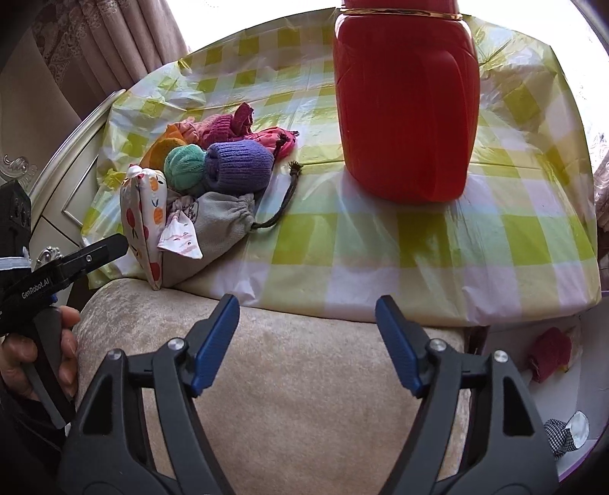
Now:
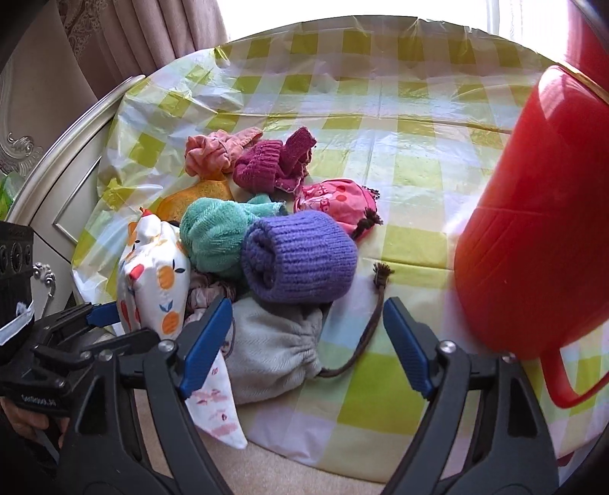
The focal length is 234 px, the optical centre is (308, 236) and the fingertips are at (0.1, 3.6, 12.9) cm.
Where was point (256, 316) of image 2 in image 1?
[210, 196]
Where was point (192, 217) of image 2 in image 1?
[170, 156]
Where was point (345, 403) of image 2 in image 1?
[276, 248]
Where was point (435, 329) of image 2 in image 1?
[335, 193]
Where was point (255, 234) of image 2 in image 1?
[208, 153]
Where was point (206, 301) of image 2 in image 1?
[181, 204]
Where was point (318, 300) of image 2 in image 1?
[249, 183]
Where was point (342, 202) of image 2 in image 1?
[269, 137]
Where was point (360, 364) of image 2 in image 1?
[283, 221]
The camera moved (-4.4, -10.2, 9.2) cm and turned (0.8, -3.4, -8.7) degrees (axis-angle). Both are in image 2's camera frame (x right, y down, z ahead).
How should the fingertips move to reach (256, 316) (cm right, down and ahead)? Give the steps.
Same point in image 1: (210, 196)
Lens distortion: too large to triangulate
Depth: about 13.6 cm
Right of the camera: about -3.2 cm
Down from the camera: about 4.9 cm
Offset = (right, down, depth) - fingertips = (-3.2, 4.9, 13.6) - (0.1, 3.6, 12.9) = (-3.3, 1.3, 0.7) cm
Between the fingers? maybe
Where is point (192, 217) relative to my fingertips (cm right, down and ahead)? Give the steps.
Same point in image 1: (170, 156)
Lens distortion: too large to triangulate
Depth: about 14.6 cm
Right of the camera: about -7.9 cm
Down from the camera: about -1.3 cm
Offset = (right, down, depth) - fingertips = (-7.9, -1.3, 14.6) - (0.1, 3.6, 12.9) = (-8.0, -4.9, 1.7) cm
Between the fingers? no
